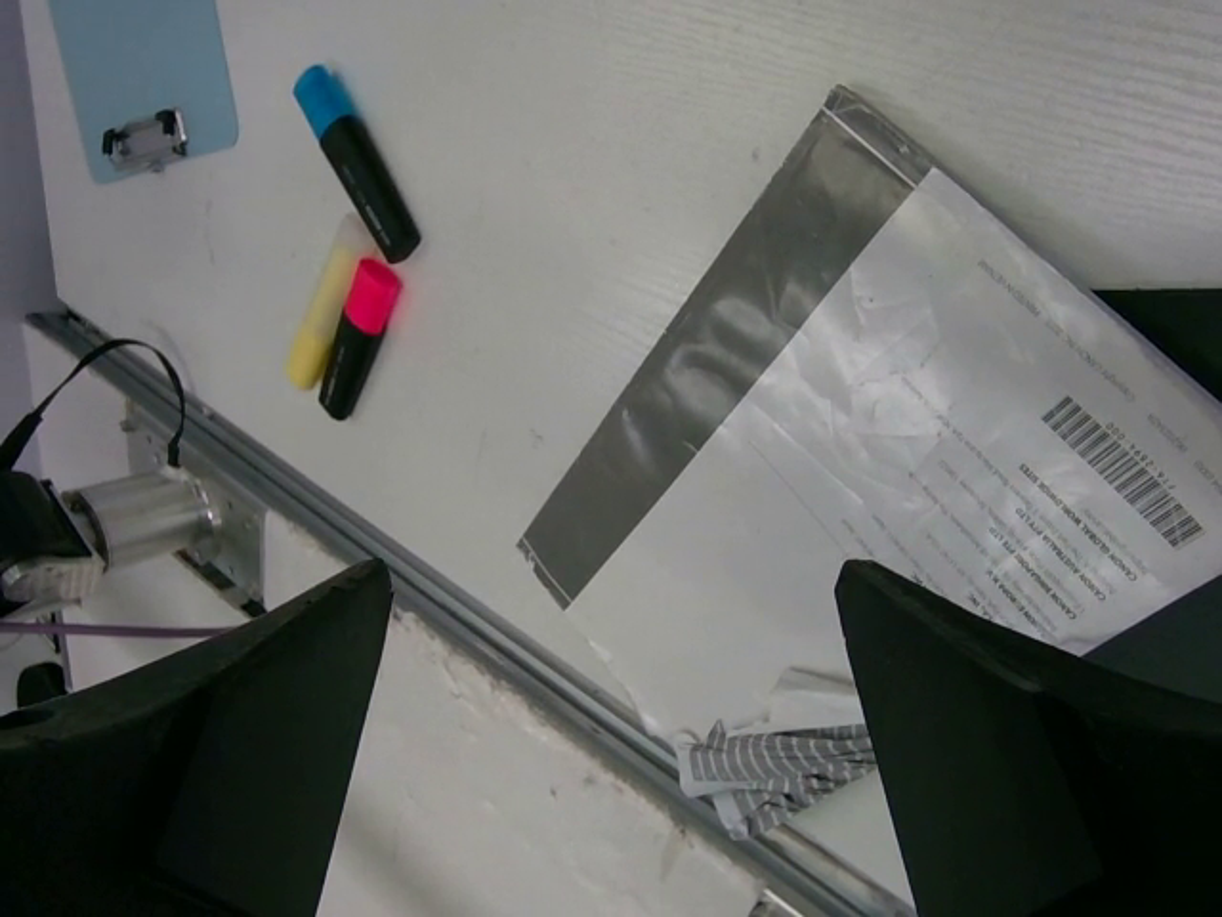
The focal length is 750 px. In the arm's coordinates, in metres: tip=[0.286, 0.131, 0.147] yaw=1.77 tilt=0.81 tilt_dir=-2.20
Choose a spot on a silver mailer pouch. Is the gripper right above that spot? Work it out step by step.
Silver mailer pouch: at (896, 440)
Where the gripper would land: (853, 435)
Gap right in the image ≈ 0.015 m
Gap up in the image ≈ 0.000 m
Image right, in the arm's axes = (cos(yaw), sin(yaw)) = (cos(1.77), sin(1.77)) = (-0.198, 0.980)
Image up, in the arm's axes = (-sin(yaw), cos(yaw)) = (-0.980, -0.198)
Move = gap right × image right + gap up × image up = 0.015 × (-0.198, 0.980) + 0.000 × (-0.980, -0.198) = (-0.003, 0.015) m
New position = tip + move = (0.286, 0.131) + (-0.003, 0.015) = (0.283, 0.146) m
Distance to move = √((-0.003)² + 0.015²) = 0.015 m
Lined up (within 0.02 m)? 0.015 < 0.02, so yes
